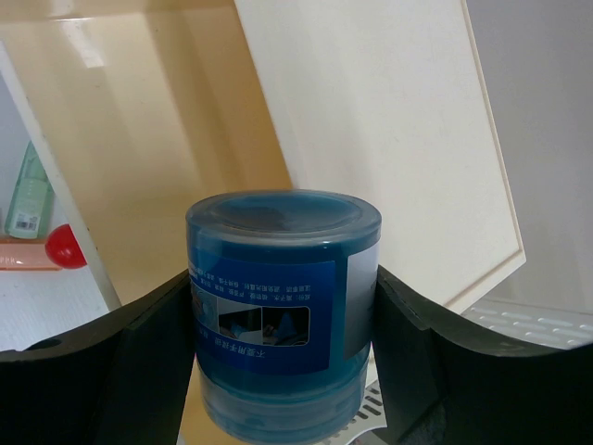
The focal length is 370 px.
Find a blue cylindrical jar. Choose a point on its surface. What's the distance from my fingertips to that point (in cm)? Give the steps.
Where the fingertips would meet: at (285, 272), depth ≈ 14.9 cm
Blue cylindrical jar: at (283, 261), depth ≈ 9.4 cm
Forward = object depth − fingertip depth = 9.4 − 14.9 = -5.5 cm
Right of the fingertips ≈ 0.1 cm
Down from the fingertips ≈ -1.0 cm
Distance = √(forward² + right² + down²) = √((-5.5)² + 0.1² + (-1.0)²) = 5.6 cm
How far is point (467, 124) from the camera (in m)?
0.23
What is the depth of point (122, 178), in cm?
19.0
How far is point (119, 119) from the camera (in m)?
0.19
